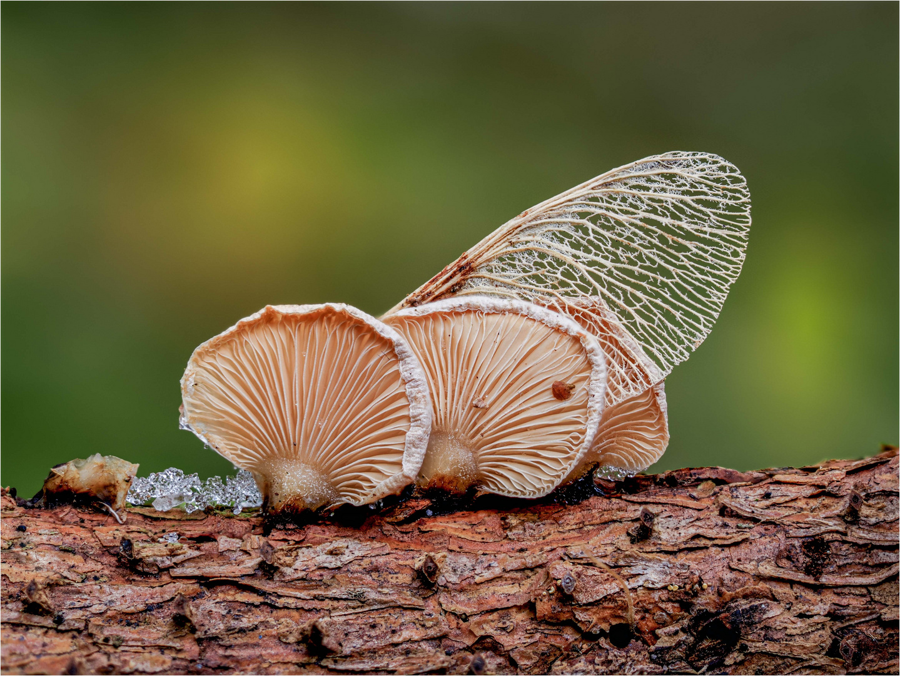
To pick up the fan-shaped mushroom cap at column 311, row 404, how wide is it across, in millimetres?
16 mm
